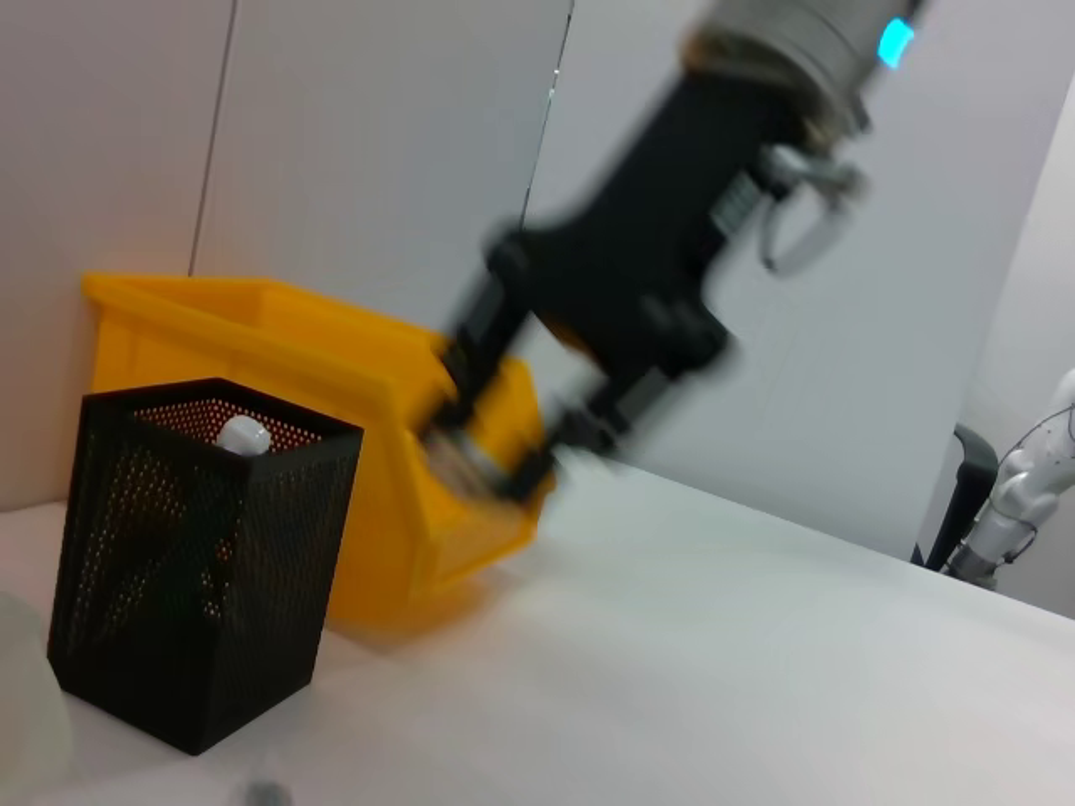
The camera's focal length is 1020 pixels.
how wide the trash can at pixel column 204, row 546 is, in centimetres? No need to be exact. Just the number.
10
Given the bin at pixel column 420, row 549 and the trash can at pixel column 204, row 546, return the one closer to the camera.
trash can
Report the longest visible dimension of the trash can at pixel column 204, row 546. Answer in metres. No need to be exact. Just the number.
0.14
